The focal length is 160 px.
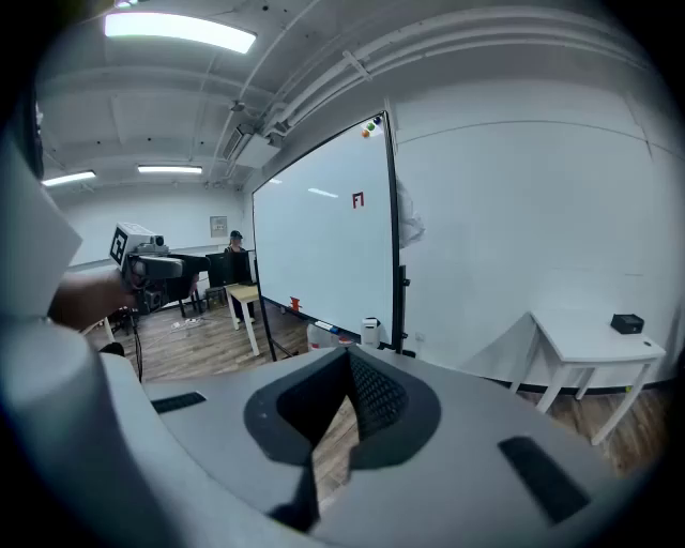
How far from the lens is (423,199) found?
122.1 centimetres

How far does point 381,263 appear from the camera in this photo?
0.574 metres

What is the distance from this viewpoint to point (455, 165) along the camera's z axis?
1001 millimetres

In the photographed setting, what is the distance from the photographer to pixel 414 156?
1187mm

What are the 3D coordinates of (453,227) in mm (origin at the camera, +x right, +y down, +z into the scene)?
(849, -342, 1113)

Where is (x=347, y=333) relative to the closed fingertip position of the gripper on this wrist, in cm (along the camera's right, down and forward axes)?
(1.6, 23.7, 61.5)

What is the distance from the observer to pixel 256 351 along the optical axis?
1.720m

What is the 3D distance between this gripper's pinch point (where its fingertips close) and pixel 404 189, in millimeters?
551

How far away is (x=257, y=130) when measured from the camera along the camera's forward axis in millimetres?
1744

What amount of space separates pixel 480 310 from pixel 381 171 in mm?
1285

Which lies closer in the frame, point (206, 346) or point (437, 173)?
point (437, 173)

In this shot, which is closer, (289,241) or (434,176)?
(289,241)

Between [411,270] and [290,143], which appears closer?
[411,270]

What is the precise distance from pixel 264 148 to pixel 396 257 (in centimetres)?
297.6

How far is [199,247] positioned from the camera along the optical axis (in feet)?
11.236

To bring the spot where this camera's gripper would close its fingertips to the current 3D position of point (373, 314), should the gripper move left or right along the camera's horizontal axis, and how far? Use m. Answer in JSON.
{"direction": "right", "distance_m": 0.118}

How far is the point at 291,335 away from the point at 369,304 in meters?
1.941

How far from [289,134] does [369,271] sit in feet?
9.959

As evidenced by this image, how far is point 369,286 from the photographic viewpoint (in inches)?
24.35

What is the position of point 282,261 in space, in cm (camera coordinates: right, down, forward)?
(-41.3, -6.0, 101.5)

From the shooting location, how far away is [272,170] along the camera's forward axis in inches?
106.13

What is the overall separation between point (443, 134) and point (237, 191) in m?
5.190

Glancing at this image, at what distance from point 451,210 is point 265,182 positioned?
1.434 metres

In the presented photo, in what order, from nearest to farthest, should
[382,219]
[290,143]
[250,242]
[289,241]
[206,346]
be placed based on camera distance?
[382,219]
[289,241]
[206,346]
[290,143]
[250,242]

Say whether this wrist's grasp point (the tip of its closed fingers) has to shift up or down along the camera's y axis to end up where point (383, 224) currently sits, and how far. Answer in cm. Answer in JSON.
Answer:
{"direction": "up", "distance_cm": 21.6}

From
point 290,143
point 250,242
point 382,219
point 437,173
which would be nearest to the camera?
point 382,219

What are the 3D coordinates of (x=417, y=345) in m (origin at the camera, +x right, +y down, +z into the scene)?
(0.707, 0.724, 1.417)
